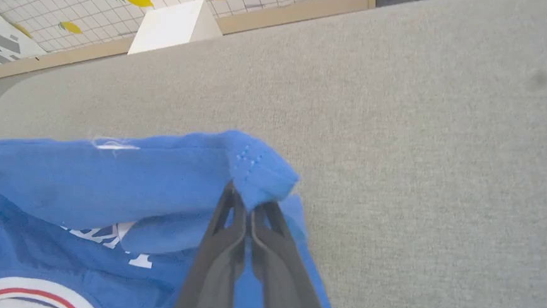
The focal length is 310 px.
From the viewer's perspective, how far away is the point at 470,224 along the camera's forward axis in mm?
247

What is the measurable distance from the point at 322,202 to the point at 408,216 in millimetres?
67

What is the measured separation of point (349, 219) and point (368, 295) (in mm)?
59

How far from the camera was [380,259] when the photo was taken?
24.9cm

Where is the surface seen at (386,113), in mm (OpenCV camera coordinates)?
(107, -38, 311)

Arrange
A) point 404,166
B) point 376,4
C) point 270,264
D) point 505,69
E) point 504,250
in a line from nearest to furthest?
point 270,264, point 504,250, point 404,166, point 505,69, point 376,4

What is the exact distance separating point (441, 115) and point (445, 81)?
40mm

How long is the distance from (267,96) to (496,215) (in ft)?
0.773

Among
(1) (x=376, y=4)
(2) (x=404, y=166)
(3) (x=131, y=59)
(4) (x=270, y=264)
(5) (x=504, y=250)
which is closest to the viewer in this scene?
(4) (x=270, y=264)

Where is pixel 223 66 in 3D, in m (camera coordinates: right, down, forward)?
(-0.066, -0.117, 0.416)

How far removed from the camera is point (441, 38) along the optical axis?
0.346 meters

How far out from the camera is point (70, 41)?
45.05 inches

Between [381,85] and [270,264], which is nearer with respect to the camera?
[270,264]

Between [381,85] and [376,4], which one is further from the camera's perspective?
[376,4]

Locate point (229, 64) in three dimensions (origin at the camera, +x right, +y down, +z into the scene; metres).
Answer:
(-0.058, -0.120, 0.416)

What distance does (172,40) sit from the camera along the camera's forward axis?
86.3cm

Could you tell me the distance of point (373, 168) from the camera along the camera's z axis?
0.937 feet

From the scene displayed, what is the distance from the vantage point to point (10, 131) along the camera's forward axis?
493 mm

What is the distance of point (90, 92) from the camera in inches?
18.73

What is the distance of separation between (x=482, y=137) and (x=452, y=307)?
139mm

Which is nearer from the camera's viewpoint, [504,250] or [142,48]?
[504,250]

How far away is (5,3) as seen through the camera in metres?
1.000

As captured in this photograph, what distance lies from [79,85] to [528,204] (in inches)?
23.47
